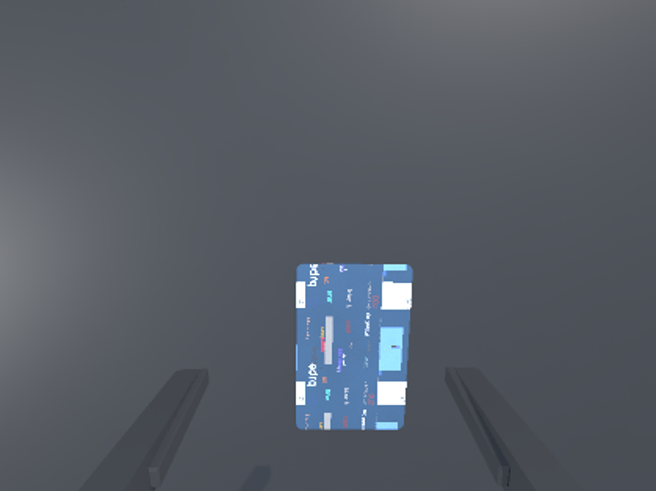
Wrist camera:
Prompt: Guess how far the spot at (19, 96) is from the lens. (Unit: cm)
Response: roughly 17.4 cm

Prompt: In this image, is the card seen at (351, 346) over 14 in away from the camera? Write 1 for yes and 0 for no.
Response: 0

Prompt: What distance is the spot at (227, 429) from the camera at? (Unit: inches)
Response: roughly 8.4 in

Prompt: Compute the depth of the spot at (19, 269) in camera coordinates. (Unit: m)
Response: roughly 0.191 m

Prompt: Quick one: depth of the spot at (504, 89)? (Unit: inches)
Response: roughly 7.2 in

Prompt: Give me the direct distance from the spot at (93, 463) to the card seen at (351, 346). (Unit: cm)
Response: roughly 14.5 cm

